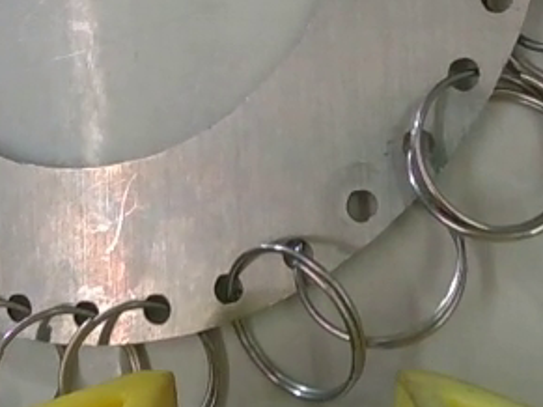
The point at (482, 73) appears at a camera distance of 10.2 centimeters.
The point at (84, 49) appears at a camera distance of 11.5 centimeters.
The point at (155, 320) appears at a camera distance of 11.3 centimeters.
The point at (47, 131) appears at a camera distance of 11.7 centimeters.
The point at (260, 135) appears at a camera distance of 10.9 centimeters.
